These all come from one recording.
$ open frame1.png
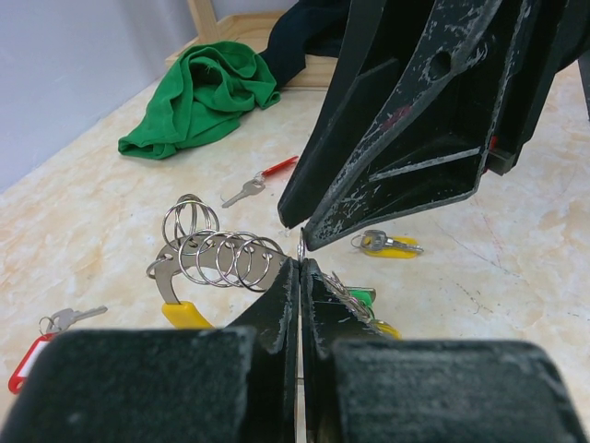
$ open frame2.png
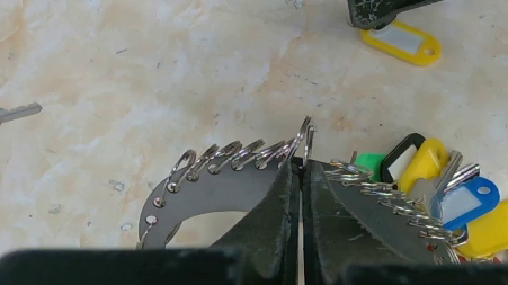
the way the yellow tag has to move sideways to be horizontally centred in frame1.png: right.
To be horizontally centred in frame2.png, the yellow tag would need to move left.
